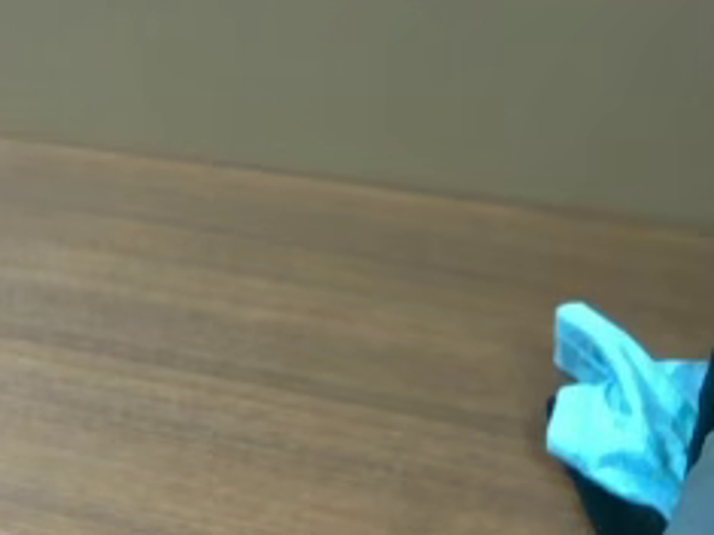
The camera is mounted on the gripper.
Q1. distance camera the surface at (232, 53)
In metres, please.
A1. About 0.620 metres.

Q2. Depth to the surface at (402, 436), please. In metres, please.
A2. I'd say 0.423 metres.

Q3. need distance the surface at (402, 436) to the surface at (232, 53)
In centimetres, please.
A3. My estimate is 30.3 centimetres.

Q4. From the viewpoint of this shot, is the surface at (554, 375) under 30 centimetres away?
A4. No

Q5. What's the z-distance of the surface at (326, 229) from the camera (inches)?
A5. 23.1 inches, roughly.

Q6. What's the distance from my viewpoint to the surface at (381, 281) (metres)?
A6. Around 0.536 metres.

